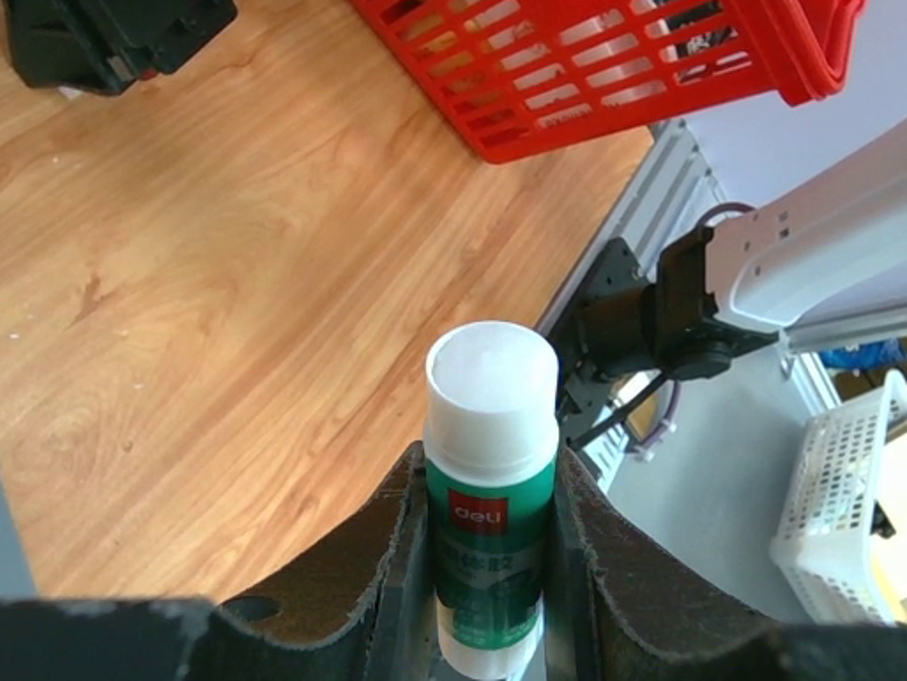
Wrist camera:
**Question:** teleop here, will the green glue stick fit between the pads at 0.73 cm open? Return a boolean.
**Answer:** False

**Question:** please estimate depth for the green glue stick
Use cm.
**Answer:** 10.3 cm.

